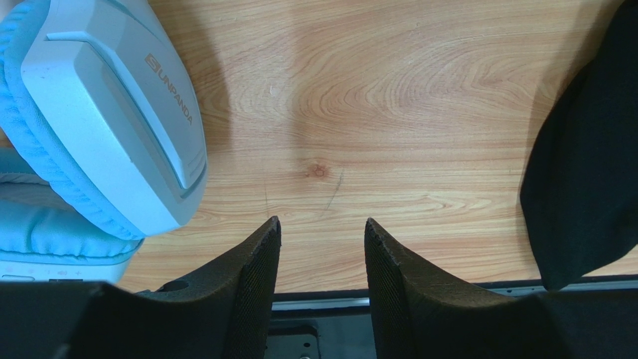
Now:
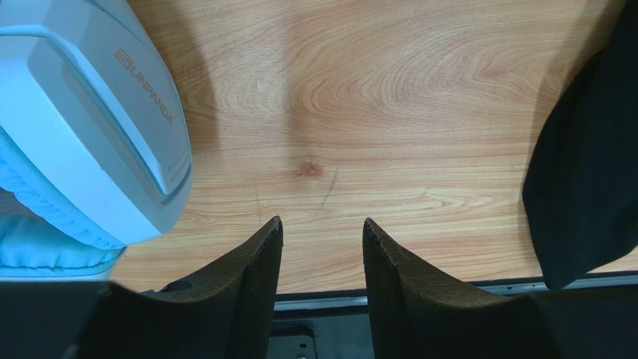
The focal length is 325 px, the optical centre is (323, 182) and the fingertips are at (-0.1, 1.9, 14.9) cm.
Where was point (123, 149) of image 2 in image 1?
[150, 144]
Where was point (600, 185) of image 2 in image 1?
[594, 188]
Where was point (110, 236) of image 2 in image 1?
[132, 226]
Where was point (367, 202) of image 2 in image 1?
[371, 203]
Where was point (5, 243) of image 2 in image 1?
[36, 231]
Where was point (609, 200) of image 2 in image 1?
[603, 203]
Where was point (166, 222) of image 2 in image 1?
[183, 215]
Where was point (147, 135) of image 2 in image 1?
[171, 132]
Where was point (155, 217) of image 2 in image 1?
[174, 209]
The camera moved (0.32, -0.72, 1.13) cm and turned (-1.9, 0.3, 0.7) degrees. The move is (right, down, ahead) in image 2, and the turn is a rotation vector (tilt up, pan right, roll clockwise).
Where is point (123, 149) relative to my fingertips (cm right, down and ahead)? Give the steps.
In image 1: (150, 144)
Lens distortion: small
Corrected for the turn = (150, 144) rotated by (1.9, -0.3, -0.7) degrees = (147, 135)
Parallax in x = 147 - 123 = 24 px
Pixels from centre = 147 - 323 = -176 px
Depth = (focal length * move right - pixels from centre * move ahead) / parallax = (325 * 0.32 - (-176) * 1.13) / 24 = (104 - (-198.88)) / 24 = 302.88 / 24 = 12.6 cm
Right of the camera = (x - centre x) * depth / focal length = (123 - 323) * 12.6 / 325 = -7.8 cm
Down from the camera = (y - centre y) * depth / focal length = (149 - 182) * 12.6 / 325 = -1.3 cm
Offset = (right, down, depth) - fingertips = (-7.8, -1.3, 12.6) - (-0.1, 1.9, 14.9) = (-7.7, -3.2, -2.3) cm
Between the fingers? no
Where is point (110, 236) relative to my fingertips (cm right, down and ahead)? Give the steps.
In image 1: (132, 226)
Lens distortion: small
Corrected for the turn = (132, 226) rotated by (1.9, -0.3, -0.7) degrees = (131, 218)
Parallax in x = 131 - 110 = 21 px
Pixels from centre = 131 - 323 = -192 px
Depth = (focal length * move right - pixels from centre * move ahead) / parallax = (325 * 0.32 - (-192) * 1.13) / 21 = (104 - (-216.96)) / 21 = 320.96 / 21 = 15.3 cm
Right of the camera ≈ -10.2 cm
Down from the camera ≈ 2.5 cm
Offset = (right, down, depth) - fingertips = (-10.2, 2.5, 15.3) - (-0.1, 1.9, 14.9) = (-10.1, 0.6, 0.4) cm
Between the fingers? no
